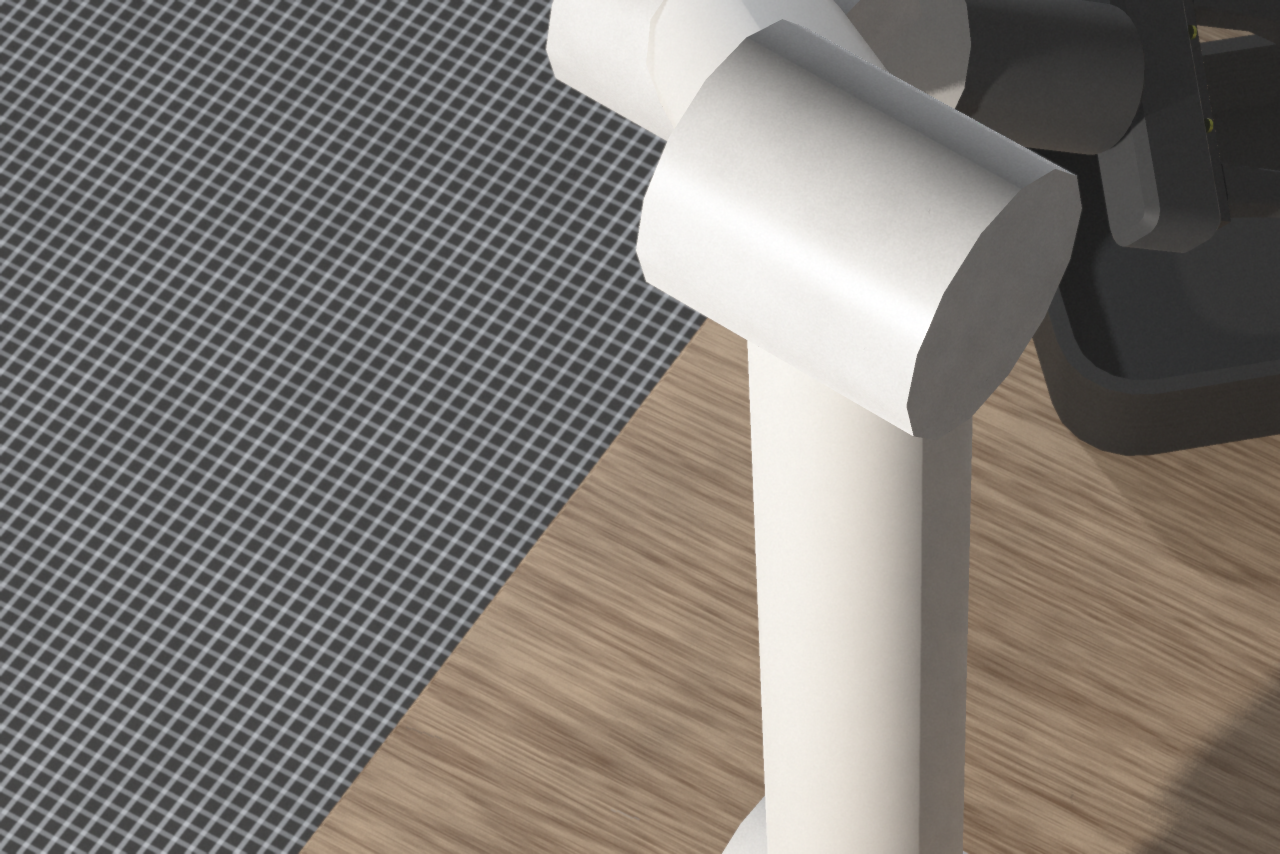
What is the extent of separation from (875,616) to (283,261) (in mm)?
1817

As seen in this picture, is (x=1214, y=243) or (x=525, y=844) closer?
(x=525, y=844)

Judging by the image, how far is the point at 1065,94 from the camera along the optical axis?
1679 mm

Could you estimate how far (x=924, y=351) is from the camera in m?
1.34

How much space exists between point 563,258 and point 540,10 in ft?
0.69

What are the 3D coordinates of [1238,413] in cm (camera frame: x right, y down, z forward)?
(23.2, -0.5, 200.0)

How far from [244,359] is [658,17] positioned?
5.397ft

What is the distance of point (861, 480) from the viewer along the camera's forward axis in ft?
4.67

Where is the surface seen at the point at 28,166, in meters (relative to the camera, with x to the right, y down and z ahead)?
(-0.393, -0.167, 3.316)

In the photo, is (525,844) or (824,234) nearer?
(824,234)

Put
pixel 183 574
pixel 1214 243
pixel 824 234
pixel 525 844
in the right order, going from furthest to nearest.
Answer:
pixel 183 574 > pixel 1214 243 > pixel 525 844 > pixel 824 234

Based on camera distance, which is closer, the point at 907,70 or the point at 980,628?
the point at 907,70

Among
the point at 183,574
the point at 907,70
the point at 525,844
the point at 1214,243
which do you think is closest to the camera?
the point at 907,70

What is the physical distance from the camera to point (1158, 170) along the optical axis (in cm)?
169.8

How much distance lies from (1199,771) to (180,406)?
4.509ft

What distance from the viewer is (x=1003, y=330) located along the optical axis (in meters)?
1.38

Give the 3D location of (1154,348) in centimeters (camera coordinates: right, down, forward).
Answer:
(20.3, -3.1, 203.9)

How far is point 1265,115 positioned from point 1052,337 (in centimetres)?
17.1

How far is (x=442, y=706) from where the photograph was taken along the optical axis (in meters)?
1.95

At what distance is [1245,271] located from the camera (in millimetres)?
2062

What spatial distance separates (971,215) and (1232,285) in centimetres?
74.2

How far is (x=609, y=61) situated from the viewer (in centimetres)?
161.9

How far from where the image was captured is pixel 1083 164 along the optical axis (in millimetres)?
2097
